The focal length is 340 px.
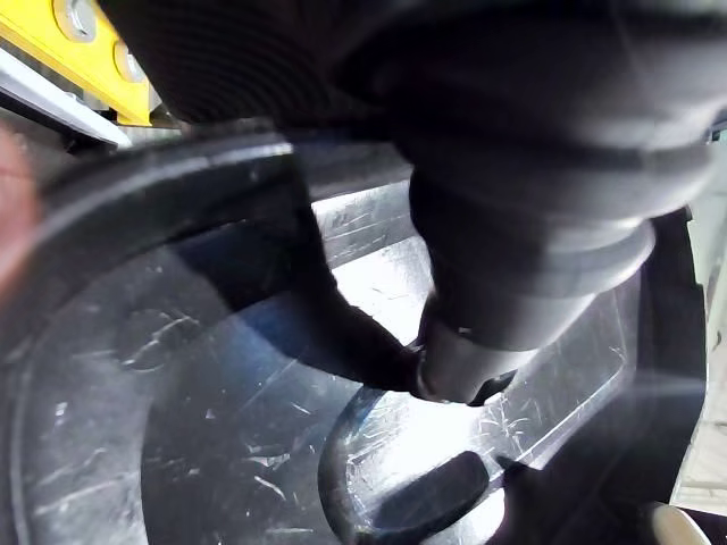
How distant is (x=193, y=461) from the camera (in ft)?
0.279

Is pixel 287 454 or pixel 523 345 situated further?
pixel 287 454

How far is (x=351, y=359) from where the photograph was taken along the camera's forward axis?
101 mm

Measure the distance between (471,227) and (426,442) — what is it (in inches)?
3.39

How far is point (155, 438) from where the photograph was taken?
0.266ft

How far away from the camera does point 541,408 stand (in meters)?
0.151

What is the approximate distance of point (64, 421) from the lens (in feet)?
0.226

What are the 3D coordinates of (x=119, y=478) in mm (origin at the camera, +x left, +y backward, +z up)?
(56, -76, -43)

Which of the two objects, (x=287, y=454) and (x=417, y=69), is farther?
(x=287, y=454)

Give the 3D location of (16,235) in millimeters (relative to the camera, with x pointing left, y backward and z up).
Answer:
(63, -60, 9)

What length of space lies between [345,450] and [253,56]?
0.331 feet

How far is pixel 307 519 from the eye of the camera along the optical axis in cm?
9.7

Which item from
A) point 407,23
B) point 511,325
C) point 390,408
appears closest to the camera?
point 407,23

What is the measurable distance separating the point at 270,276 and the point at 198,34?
0.052 meters

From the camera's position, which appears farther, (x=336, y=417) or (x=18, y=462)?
(x=336, y=417)

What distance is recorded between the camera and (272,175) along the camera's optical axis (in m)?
0.062

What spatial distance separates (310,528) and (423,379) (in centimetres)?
5.4

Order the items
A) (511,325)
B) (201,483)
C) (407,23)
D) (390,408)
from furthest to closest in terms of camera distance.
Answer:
1. (390,408)
2. (201,483)
3. (511,325)
4. (407,23)

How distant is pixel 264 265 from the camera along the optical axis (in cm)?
8.9

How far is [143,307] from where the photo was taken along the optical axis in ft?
0.257

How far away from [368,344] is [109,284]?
0.213ft

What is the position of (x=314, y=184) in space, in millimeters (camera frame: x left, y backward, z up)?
(11, -68, 20)

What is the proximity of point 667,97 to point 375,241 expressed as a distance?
0.069 m
